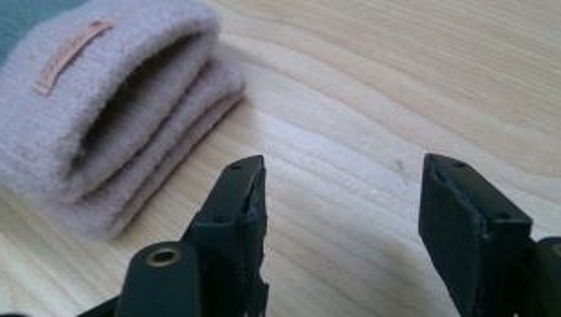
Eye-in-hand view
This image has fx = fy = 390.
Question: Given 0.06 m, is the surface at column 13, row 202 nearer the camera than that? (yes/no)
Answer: No.

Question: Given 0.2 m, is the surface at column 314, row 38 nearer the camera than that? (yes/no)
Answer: Yes.

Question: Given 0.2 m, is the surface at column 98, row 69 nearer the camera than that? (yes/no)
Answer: Yes.

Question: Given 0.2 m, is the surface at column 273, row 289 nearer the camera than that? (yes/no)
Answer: Yes.

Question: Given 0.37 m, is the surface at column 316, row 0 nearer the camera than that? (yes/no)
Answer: Yes.

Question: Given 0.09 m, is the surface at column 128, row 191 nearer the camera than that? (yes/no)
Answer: No.

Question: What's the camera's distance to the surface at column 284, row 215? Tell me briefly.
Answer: 0.132 m from the camera.

